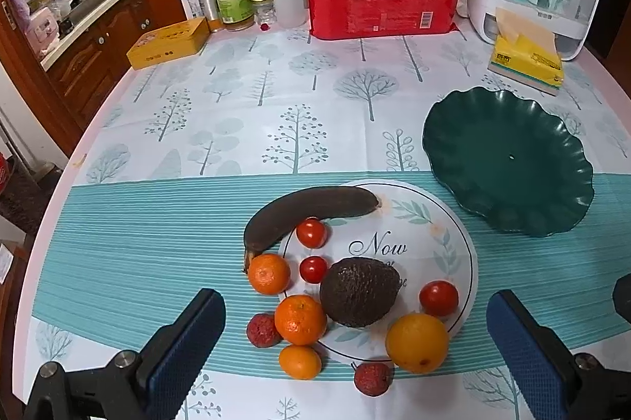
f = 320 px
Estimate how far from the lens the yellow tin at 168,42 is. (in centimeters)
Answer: 52.0 cm
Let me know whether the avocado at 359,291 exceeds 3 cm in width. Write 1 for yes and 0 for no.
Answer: 1
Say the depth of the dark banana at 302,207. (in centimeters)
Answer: 31.3 cm
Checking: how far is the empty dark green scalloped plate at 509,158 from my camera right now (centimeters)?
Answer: 37.1 cm
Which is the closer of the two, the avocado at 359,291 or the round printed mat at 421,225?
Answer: The avocado
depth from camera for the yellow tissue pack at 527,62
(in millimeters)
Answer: 438 mm
